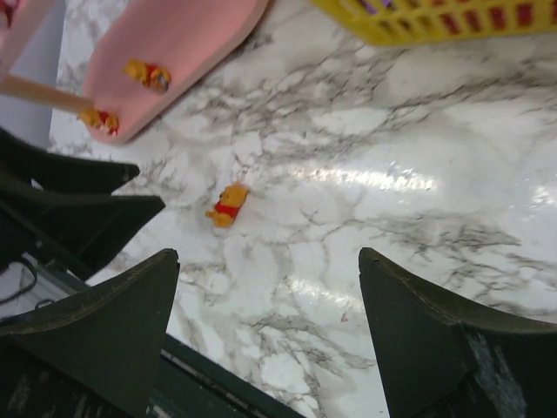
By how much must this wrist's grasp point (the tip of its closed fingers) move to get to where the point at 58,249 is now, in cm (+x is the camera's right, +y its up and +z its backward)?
(-15.3, -0.8, -9.3)

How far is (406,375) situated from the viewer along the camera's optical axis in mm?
92

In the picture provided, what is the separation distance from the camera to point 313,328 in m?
0.33

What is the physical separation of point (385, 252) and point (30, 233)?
0.28 metres

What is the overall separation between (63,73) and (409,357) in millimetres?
810

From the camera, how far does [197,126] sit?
441 millimetres

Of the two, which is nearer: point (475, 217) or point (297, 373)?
point (475, 217)

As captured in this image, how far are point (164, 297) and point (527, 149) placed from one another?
0.26 meters

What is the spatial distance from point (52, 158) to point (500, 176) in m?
0.37

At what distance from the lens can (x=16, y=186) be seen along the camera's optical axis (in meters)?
0.22

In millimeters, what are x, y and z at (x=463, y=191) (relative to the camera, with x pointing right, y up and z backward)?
(143, 15, -266)

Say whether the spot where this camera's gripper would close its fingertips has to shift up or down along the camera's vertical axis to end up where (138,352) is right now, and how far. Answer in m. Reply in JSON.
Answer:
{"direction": "down", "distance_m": 0.025}

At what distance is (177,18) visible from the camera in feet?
1.42

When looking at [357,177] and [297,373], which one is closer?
[357,177]

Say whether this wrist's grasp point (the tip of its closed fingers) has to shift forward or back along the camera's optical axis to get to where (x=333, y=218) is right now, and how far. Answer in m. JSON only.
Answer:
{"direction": "forward", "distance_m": 0.178}

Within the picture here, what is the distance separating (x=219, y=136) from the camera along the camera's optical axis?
419mm

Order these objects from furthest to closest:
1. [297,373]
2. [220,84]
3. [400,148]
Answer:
[220,84] → [297,373] → [400,148]

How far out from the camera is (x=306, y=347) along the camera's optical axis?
13.25 inches

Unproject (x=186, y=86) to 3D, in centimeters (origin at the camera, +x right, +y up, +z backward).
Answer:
(-11.9, 15.7, -43.2)

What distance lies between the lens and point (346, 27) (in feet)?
0.88

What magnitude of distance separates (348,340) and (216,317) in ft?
0.55

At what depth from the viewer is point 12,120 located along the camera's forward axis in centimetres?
66.0

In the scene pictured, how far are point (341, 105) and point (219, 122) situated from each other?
16.2 centimetres

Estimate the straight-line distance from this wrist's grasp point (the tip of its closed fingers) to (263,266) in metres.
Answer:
0.23

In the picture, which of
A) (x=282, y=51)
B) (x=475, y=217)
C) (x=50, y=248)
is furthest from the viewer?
(x=282, y=51)

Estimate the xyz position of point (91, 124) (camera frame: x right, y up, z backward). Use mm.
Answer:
(-262, 120, -470)

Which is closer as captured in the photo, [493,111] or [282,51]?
[493,111]
